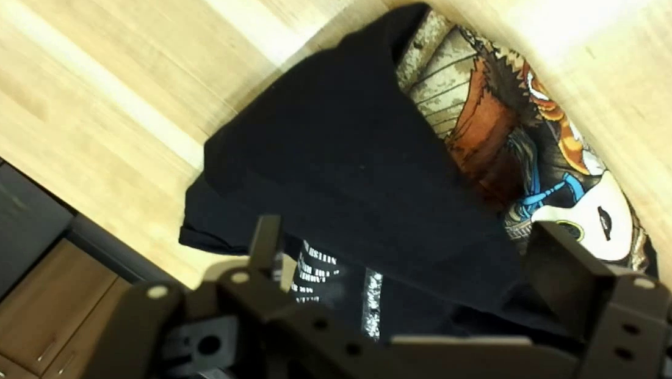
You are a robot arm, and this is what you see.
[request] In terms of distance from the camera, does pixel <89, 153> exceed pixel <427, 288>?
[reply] Yes.
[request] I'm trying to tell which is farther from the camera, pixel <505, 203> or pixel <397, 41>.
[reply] Pixel <505, 203>.
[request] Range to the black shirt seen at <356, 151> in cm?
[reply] 25.7 cm.
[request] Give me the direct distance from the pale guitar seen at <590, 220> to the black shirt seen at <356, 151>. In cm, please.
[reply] 13.5 cm.
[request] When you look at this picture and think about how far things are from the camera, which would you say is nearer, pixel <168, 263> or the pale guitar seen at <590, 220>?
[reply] The pale guitar seen at <590, 220>.
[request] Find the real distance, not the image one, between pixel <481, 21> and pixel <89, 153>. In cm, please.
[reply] 34.1 cm.
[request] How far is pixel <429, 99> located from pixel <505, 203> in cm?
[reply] 8.6 cm.
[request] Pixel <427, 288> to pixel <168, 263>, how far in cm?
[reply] 31.4 cm.
